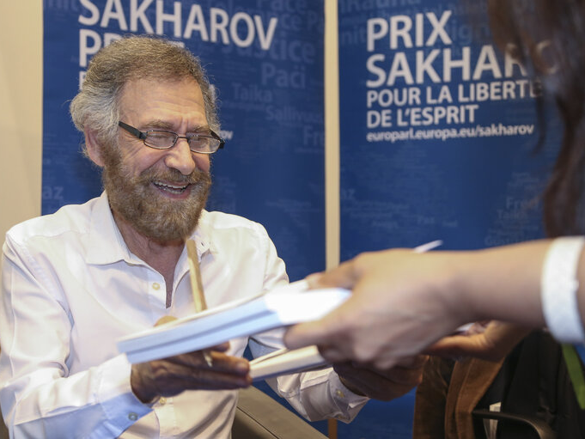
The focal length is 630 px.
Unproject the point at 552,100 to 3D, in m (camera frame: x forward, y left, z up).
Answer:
(0.72, -0.30, 0.14)

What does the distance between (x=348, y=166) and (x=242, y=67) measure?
2.61 ft

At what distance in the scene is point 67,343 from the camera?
5.42 feet

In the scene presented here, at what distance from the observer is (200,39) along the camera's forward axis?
2.97 m

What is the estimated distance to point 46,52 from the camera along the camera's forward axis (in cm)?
257

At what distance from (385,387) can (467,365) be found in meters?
0.82

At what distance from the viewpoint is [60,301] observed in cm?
170

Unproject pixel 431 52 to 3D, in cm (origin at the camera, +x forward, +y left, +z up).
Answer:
(319, -70, 84)

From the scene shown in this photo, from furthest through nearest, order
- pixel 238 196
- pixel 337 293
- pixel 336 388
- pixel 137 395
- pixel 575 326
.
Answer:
pixel 238 196
pixel 336 388
pixel 137 395
pixel 337 293
pixel 575 326

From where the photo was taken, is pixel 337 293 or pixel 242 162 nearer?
pixel 337 293

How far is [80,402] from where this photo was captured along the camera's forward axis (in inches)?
53.8

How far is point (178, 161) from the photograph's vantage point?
190cm

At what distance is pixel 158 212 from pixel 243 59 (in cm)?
146

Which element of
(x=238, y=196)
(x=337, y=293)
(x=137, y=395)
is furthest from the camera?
(x=238, y=196)

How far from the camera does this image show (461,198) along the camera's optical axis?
3205 mm

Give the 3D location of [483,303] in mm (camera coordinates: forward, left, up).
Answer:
(631, -190, -84)

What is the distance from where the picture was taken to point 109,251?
1816 millimetres

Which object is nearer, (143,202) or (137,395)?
(137,395)

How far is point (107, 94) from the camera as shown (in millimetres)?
1962

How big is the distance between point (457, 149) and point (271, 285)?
5.10ft

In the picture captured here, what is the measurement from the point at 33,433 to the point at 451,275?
1.15 metres

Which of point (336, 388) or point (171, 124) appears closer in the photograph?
point (336, 388)

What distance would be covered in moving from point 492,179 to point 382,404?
1271 millimetres
